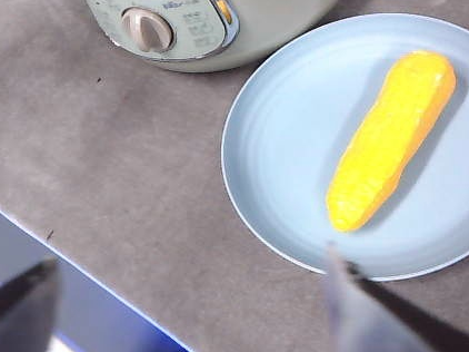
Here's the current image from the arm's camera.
Prompt: Which way, right or left, should the robot turn its wrist to bring the stubby yellow cob at pixel [420, 82] to the middle of the picture?
Response: right

Prompt: Rotating the image by a full turn, which half holds the stubby yellow cob at pixel [420, 82], right or left?
Response: right

